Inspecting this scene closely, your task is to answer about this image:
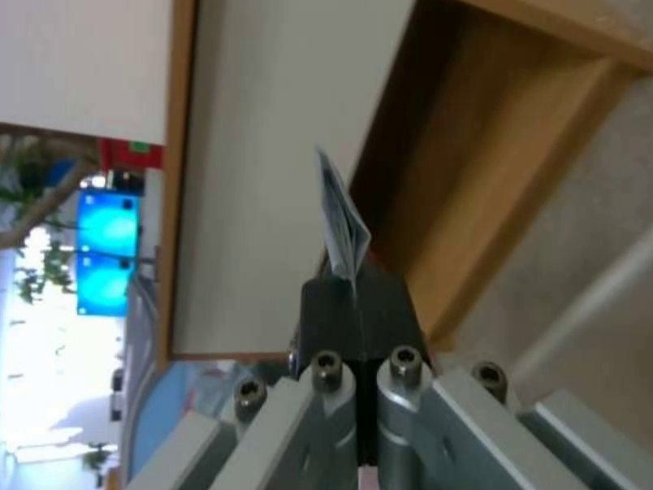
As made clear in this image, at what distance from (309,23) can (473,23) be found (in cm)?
34.6

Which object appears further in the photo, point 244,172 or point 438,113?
point 438,113

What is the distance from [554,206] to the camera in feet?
1.579

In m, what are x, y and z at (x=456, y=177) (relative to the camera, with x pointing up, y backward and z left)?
(0.071, -0.556, -0.180)

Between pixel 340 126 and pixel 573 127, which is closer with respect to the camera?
pixel 340 126

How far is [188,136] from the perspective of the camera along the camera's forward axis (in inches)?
12.05

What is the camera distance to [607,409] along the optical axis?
410 millimetres

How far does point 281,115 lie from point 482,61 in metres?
0.325

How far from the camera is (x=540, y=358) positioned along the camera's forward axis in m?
0.490

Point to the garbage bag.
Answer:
(341, 222)

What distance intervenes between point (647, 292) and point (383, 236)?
0.394 metres

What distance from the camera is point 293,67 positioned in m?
0.299

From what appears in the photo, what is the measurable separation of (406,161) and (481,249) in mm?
196

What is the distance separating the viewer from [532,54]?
1.474 feet

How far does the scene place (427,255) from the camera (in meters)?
0.606

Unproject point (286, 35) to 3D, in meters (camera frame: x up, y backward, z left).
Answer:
(0.113, -0.282, 0.029)

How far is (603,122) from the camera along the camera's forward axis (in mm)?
432
